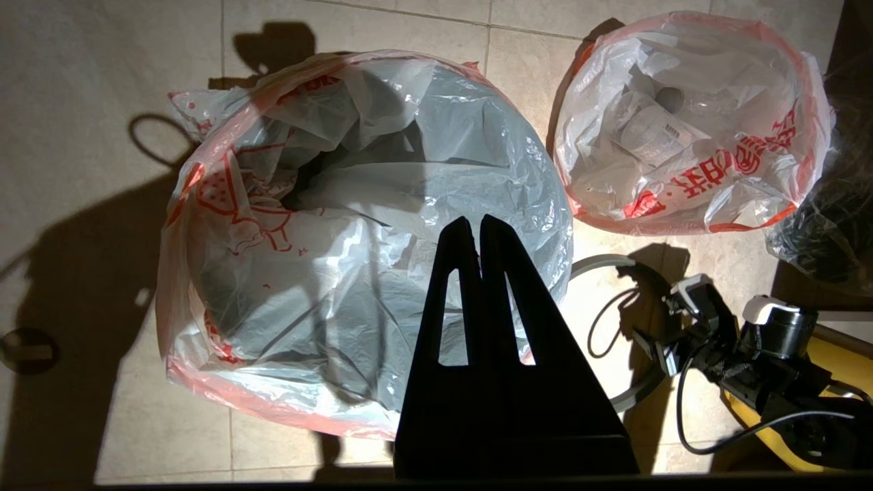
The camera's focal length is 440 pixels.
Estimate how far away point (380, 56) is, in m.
0.266
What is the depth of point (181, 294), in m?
0.272
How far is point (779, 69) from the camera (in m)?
0.361
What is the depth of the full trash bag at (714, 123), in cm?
45.4
